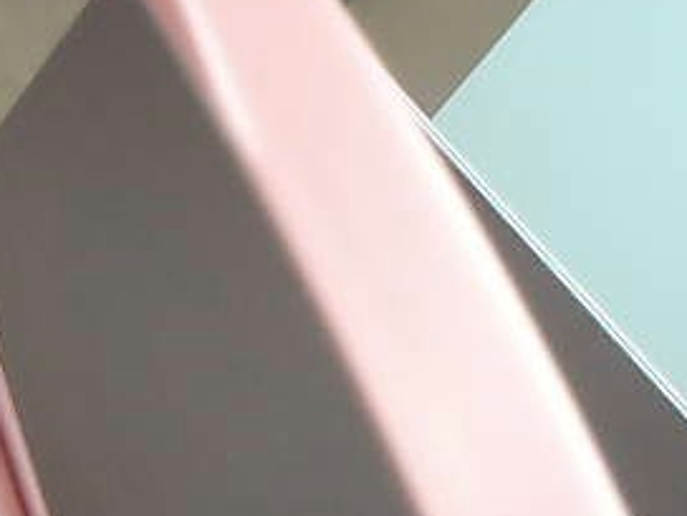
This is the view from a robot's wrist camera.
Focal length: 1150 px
Q: Please identify which of the surface at (524, 79) and the surface at (130, 264) is nearest the camera.
Options: the surface at (130, 264) | the surface at (524, 79)
A: the surface at (130, 264)
Q: From the camera's viewpoint, is the surface at (645, 170) closer in than the surface at (183, 198)?
Options: Yes | No
A: No
Q: Need depth of the surface at (655, 54) from the camera.
Options: 476 cm | 183 cm | 295 cm | 768 cm
A: 183 cm
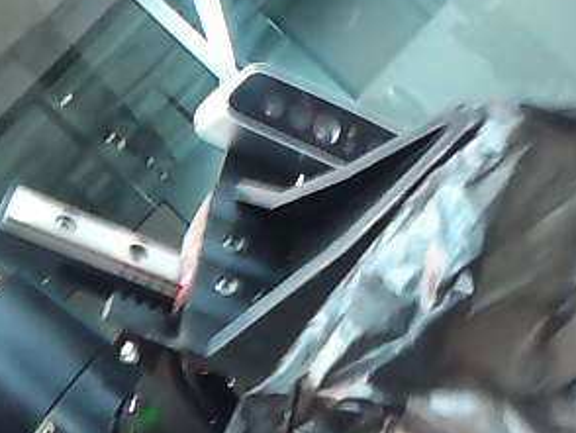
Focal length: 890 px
Q: Please identify which of the surface at (390, 138) and the surface at (308, 292) is nearest the camera.
Options: the surface at (308, 292) | the surface at (390, 138)
A: the surface at (308, 292)
Q: From the camera's viewpoint, is the surface at (8, 142) closer in than the surface at (406, 57)?
Options: Yes | No
A: No
Q: Need depth of the surface at (543, 28) from the camera.
Options: 128 cm | 274 cm
A: 274 cm
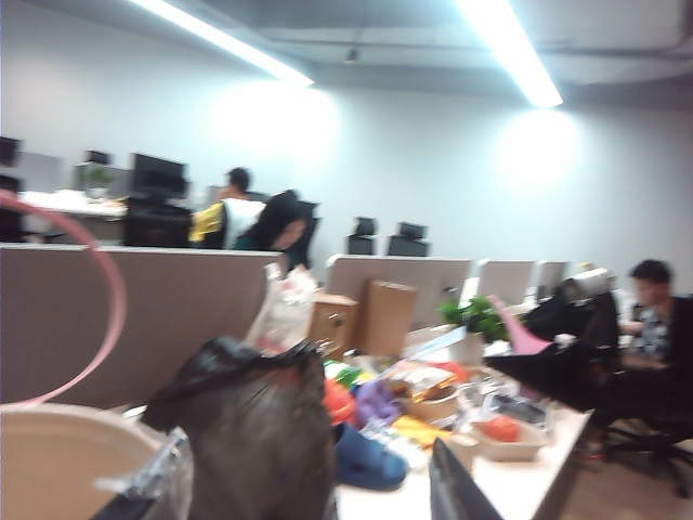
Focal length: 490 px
Q: Please identify which of the surface at (429, 41) and the surface at (487, 446) is nearest the camera.
Options: the surface at (487, 446) | the surface at (429, 41)
A: the surface at (487, 446)
Q: From the camera's viewpoint, is the surface at (397, 423) closer in than the surface at (4, 185)?
Options: Yes | No
A: Yes
Q: Need depth of the surface at (569, 54) from the camera.
Options: 180 cm | 85 cm | 40 cm | 379 cm
A: 379 cm
